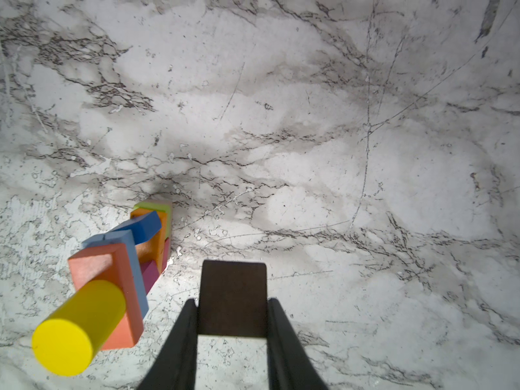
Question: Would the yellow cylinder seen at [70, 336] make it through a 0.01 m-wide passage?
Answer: No

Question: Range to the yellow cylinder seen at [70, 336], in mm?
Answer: 102

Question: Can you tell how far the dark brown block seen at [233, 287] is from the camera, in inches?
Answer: 3.7

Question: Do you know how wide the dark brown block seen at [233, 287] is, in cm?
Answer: 2.9

